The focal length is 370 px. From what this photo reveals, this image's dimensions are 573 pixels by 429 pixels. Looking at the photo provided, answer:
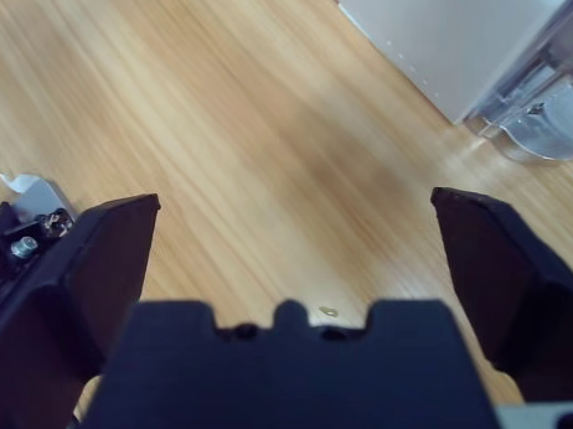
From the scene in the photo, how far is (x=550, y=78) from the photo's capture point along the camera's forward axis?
0.154 meters

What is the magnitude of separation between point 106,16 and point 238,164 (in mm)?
181

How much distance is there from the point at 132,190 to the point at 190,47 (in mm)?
127

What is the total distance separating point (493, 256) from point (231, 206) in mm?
223

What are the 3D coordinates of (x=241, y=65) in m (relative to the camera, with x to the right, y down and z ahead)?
(-0.036, -0.119, 0.294)

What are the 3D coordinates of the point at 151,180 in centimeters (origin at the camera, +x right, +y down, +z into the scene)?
(-11.1, -2.8, 30.5)

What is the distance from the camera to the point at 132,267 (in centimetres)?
10.2

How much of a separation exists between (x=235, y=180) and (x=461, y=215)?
0.209 metres

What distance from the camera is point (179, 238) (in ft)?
0.978

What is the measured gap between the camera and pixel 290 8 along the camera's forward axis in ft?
0.944

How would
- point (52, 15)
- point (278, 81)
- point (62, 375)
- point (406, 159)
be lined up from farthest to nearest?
1. point (52, 15)
2. point (278, 81)
3. point (406, 159)
4. point (62, 375)

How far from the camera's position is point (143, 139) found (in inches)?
12.14

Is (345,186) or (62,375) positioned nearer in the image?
(62,375)

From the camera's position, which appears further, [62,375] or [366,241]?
[366,241]

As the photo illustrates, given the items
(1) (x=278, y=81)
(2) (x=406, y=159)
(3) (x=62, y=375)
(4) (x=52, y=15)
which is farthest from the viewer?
(4) (x=52, y=15)

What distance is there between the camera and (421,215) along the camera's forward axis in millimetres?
261

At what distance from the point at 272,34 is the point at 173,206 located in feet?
0.519

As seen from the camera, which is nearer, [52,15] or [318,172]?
[318,172]

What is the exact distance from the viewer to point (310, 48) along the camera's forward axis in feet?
0.928

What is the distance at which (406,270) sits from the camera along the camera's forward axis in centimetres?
26.2

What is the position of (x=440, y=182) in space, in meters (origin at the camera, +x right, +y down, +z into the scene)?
(0.109, -0.022, 0.259)

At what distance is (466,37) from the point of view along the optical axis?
0.171 metres

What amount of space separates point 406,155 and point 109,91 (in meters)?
0.251
